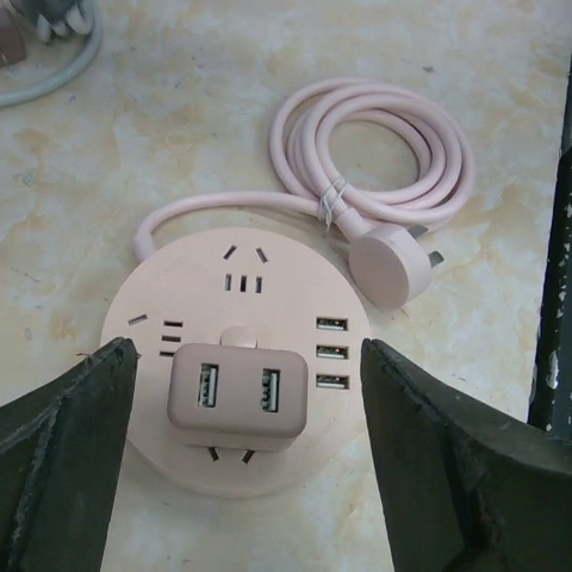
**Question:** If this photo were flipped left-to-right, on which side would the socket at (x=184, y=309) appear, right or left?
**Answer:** right

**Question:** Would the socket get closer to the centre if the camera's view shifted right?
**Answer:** no

